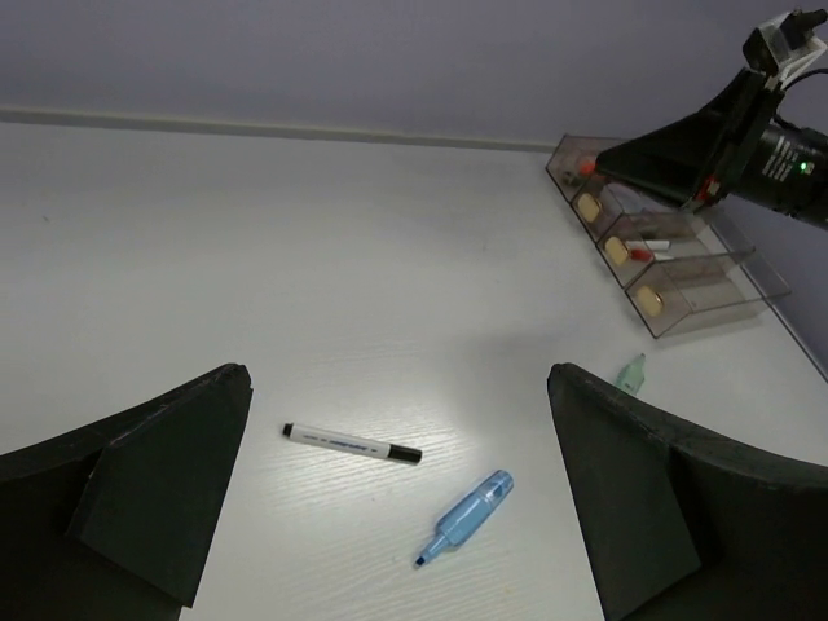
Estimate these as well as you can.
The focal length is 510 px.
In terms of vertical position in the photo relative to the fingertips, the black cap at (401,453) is further down.
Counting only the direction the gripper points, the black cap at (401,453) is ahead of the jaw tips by 105 millimeters.
